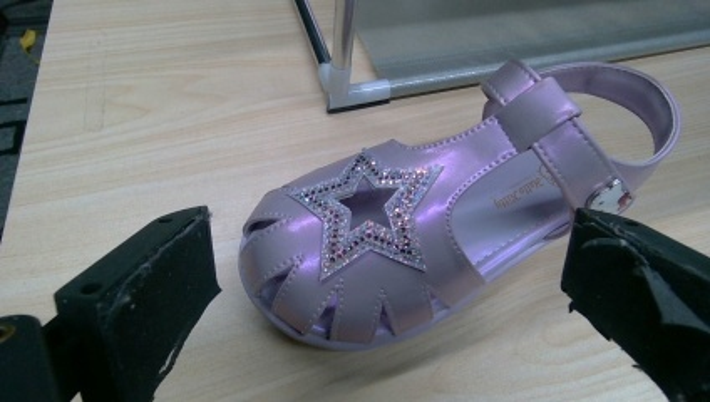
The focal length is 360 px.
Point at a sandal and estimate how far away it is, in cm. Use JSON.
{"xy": [377, 242], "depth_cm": 11.4}
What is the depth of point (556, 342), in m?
0.145
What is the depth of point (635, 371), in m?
0.142
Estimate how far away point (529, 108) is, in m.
0.109
